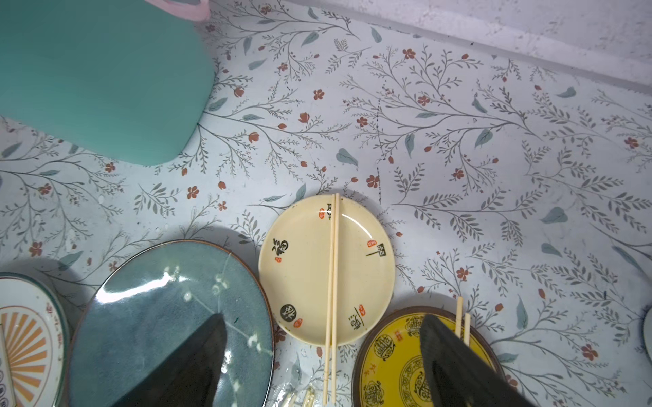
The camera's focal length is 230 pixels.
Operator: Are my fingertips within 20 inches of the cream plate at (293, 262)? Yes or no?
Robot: yes
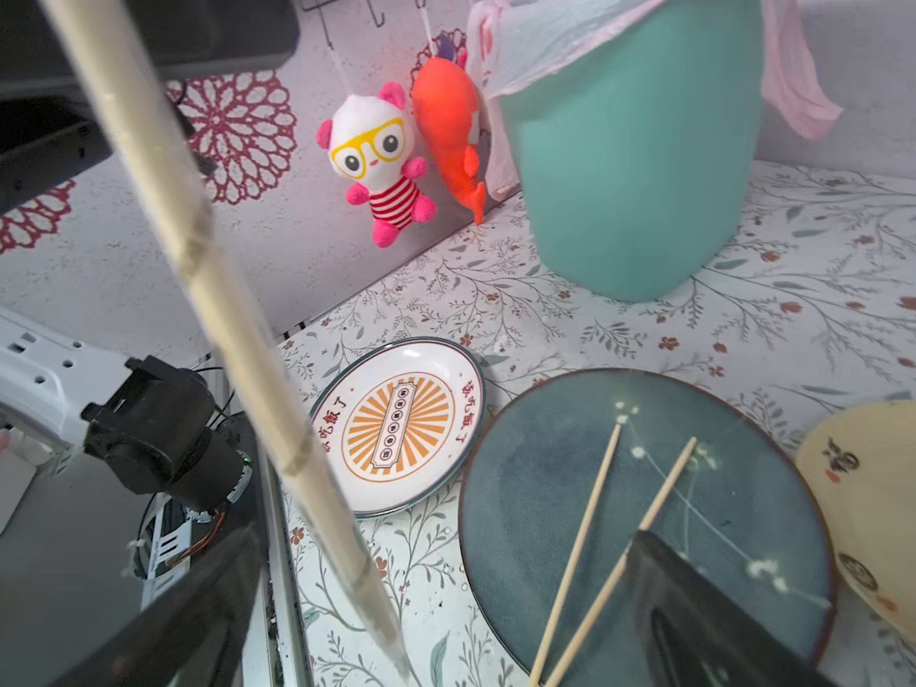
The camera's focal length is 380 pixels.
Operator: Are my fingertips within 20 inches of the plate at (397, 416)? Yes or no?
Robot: yes
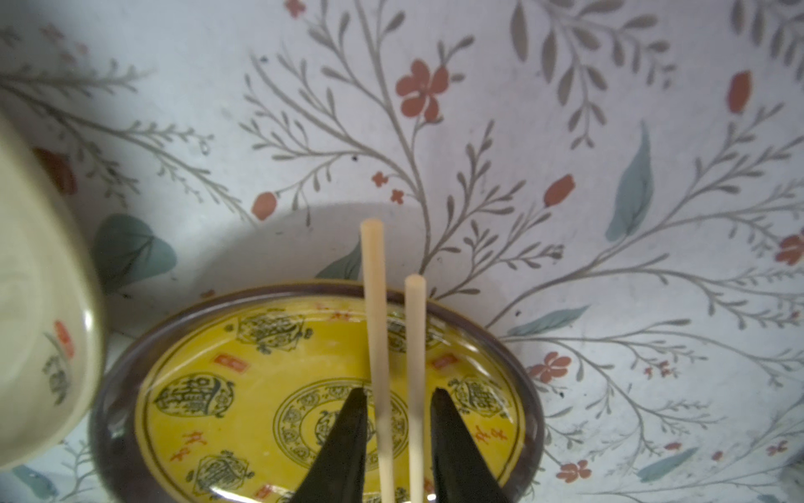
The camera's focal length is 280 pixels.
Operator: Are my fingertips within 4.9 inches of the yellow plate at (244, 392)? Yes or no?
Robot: yes
